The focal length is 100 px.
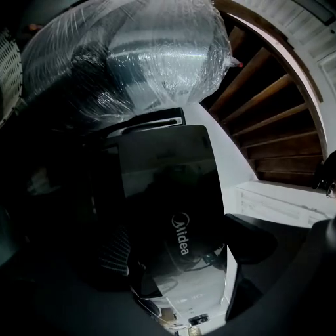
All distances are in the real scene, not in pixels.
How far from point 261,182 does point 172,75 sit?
1970 millimetres

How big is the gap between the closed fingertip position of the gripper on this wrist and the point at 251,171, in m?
1.993

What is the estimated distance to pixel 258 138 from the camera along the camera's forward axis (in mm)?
960

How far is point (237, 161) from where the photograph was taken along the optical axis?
1.433m

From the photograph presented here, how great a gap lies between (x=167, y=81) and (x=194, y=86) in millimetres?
118

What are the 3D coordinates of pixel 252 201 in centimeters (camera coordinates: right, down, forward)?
(180.6, 74.0, 164.1)

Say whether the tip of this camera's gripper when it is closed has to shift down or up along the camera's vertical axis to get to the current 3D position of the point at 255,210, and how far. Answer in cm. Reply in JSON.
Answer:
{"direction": "down", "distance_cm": 88.1}

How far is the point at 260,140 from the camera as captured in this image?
0.936 meters

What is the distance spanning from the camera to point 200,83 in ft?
1.007

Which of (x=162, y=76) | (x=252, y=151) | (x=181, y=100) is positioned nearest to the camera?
(x=162, y=76)

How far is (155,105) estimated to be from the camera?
454mm

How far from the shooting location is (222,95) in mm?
955

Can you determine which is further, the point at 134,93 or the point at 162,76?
the point at 134,93

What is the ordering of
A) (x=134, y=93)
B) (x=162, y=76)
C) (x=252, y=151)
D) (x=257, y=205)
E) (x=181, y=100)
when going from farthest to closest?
1. (x=257, y=205)
2. (x=252, y=151)
3. (x=181, y=100)
4. (x=134, y=93)
5. (x=162, y=76)

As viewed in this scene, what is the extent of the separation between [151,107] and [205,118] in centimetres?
125.6

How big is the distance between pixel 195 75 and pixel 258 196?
6.688 feet

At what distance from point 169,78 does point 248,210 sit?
2.735 m

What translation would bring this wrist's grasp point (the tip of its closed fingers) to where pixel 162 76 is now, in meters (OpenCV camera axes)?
(-0.050, -0.363, 0.157)

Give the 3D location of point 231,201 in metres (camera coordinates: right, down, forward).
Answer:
(1.729, 0.954, 2.328)

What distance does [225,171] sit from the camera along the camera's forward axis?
1472mm

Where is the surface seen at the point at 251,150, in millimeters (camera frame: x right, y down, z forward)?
(1344, -284, 1259)

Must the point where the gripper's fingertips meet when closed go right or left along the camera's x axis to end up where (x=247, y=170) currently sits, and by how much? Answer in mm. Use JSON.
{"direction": "right", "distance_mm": 1383}

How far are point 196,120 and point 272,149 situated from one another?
117.9cm

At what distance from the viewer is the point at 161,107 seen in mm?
480

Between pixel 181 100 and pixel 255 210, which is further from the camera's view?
pixel 255 210

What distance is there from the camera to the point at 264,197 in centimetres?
117.1

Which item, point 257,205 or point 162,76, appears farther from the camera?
point 257,205
